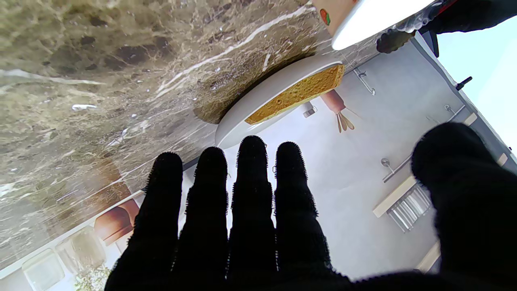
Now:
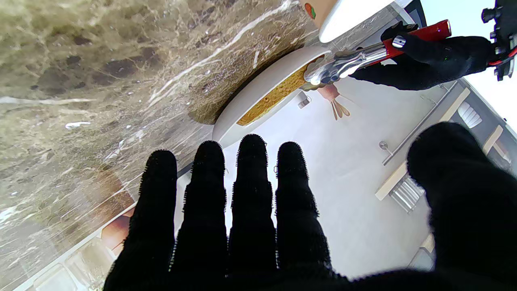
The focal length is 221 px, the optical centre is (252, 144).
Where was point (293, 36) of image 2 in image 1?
[304, 44]
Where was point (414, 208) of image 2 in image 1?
[411, 229]
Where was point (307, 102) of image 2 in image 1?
[312, 111]
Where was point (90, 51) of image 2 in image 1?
[105, 34]
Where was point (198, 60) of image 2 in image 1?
[209, 56]
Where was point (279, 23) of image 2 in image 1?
[293, 28]
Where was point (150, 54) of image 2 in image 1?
[162, 44]
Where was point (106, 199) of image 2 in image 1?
[103, 188]
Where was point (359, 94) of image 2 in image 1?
[365, 109]
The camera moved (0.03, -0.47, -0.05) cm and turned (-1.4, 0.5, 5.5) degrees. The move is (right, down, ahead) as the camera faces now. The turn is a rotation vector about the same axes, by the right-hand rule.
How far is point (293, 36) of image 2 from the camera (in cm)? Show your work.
Same point in image 1: (304, 44)
Lens distortion: small
Corrected for the turn = (304, 44) rotated by (1.4, -0.5, -5.5) degrees = (292, 33)
Parallax in y = 33 − 36 = -3 px, too small to triangulate
Estimated depth ≈ 26.9 cm
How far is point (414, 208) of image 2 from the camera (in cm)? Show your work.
Same point in image 1: (411, 229)
Lens distortion: small
Corrected for the turn = (411, 229) rotated by (1.4, -0.5, -5.5) degrees = (414, 207)
Parallax in y = 207 − 208 = -1 px, too small to triangulate
Estimated depth ≈ 67.6 cm
